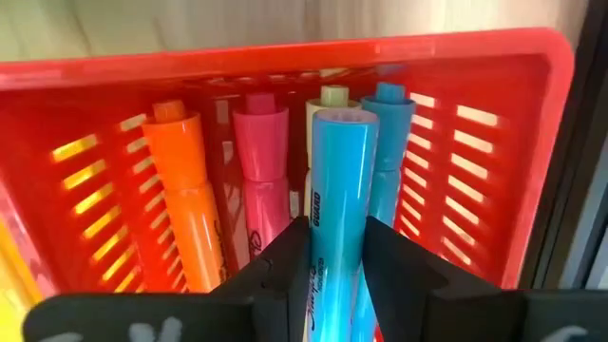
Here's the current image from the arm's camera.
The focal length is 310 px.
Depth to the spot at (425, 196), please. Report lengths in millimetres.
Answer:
about 106 millimetres
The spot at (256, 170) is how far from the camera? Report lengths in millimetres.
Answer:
about 100 millimetres
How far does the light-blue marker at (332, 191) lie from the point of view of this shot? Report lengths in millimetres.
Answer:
about 77 millimetres
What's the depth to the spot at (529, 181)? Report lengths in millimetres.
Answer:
about 69 millimetres
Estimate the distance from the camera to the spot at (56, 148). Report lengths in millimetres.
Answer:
about 70 millimetres
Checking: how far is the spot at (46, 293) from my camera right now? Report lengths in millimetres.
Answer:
about 70 millimetres
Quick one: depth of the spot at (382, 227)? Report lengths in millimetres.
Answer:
about 92 millimetres
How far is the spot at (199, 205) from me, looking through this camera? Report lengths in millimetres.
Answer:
about 106 millimetres
